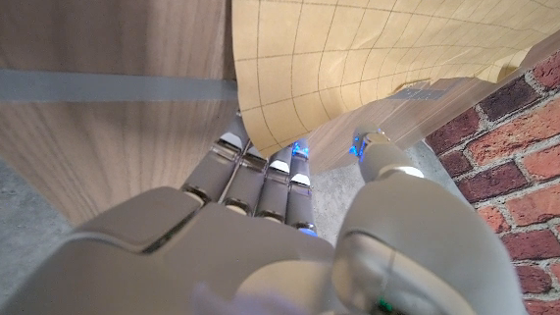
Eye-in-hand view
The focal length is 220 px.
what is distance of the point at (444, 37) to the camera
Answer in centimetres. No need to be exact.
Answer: 17 centimetres from the camera.
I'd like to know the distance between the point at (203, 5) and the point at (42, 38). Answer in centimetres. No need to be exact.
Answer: That's roughly 6 centimetres.
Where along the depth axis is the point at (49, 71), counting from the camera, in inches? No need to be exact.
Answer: I'd estimate 4 inches.
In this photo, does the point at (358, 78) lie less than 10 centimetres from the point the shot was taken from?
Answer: No
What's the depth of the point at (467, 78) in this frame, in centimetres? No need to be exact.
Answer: I'd estimate 26 centimetres.
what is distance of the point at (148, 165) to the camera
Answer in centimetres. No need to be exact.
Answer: Close to 17 centimetres.
